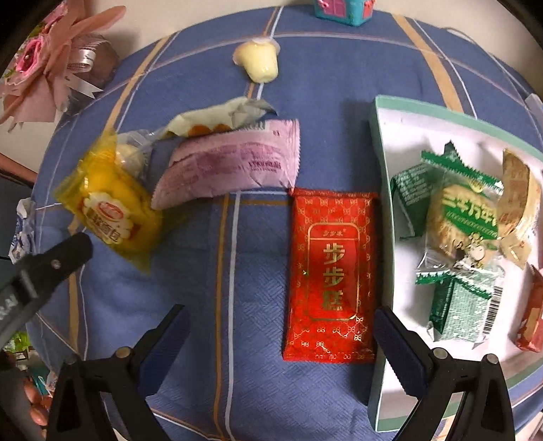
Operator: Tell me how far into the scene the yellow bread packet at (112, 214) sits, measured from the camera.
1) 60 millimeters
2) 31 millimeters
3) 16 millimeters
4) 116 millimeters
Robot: 4)
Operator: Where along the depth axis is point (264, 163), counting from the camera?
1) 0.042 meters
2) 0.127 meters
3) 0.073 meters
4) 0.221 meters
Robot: 2)
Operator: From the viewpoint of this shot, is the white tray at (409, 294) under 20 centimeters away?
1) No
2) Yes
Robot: 2)
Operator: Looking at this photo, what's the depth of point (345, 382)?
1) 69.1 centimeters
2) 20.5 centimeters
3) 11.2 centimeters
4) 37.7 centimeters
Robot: 3)
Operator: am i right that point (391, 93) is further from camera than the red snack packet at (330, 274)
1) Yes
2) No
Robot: 1)
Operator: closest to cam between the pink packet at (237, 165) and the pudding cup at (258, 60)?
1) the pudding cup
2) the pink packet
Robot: 2)
